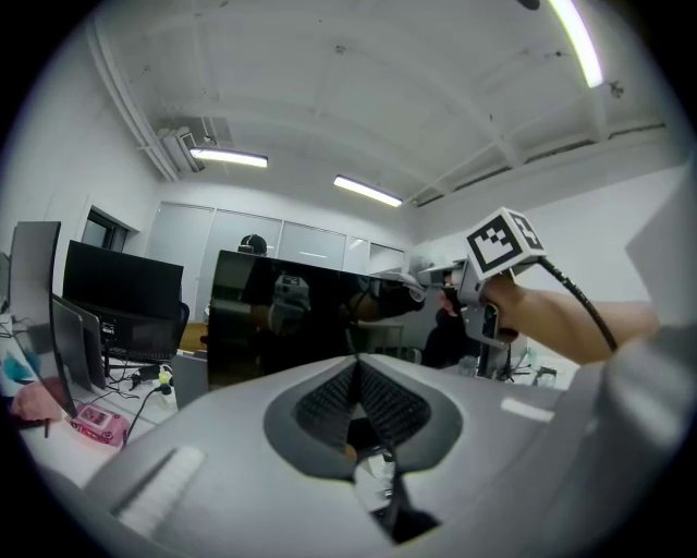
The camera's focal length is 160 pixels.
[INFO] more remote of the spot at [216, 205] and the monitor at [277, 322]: the spot at [216, 205]
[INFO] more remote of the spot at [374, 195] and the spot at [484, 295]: the spot at [374, 195]
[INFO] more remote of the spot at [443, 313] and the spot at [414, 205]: the spot at [414, 205]
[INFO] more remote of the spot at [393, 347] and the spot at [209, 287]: the spot at [209, 287]
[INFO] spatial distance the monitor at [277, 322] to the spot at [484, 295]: 27 centimetres
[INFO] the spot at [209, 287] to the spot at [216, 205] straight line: 136 centimetres
